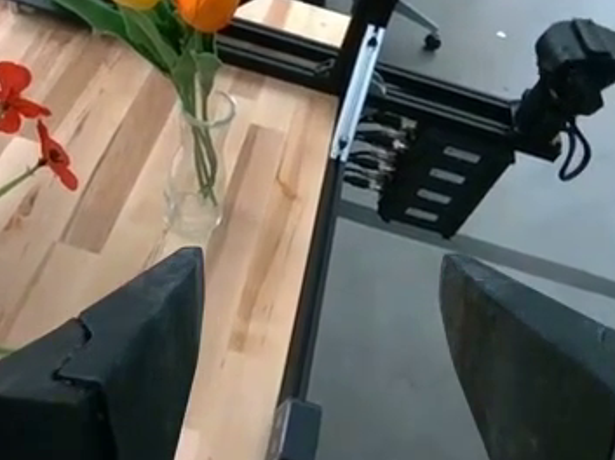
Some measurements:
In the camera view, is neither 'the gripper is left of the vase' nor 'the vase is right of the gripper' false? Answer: no
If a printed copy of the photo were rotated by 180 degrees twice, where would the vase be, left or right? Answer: left
